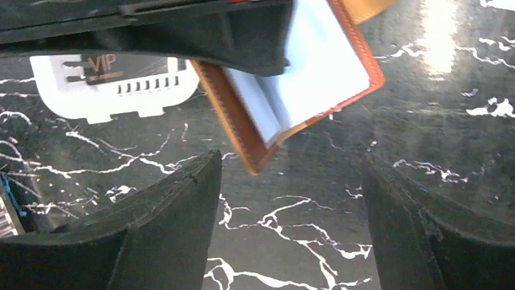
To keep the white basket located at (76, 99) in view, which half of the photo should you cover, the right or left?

Right.

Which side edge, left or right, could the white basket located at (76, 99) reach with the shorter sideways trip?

Left.

